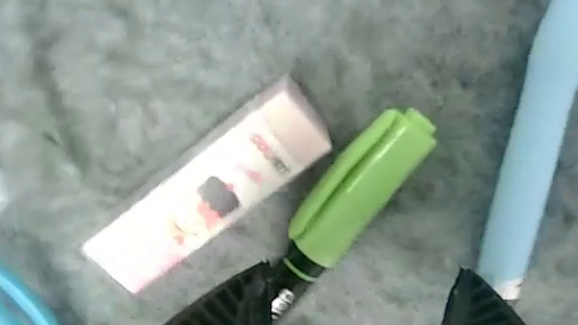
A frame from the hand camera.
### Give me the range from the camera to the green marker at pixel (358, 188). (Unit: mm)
roughly 116mm

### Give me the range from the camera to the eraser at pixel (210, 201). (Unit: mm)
roughly 117mm

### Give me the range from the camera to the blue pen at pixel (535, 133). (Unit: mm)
roughly 114mm

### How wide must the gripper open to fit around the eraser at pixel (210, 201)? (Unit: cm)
roughly 1.7cm

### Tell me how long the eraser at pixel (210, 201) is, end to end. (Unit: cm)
roughly 6.4cm

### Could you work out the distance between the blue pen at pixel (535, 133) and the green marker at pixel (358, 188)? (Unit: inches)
roughly 1.6in

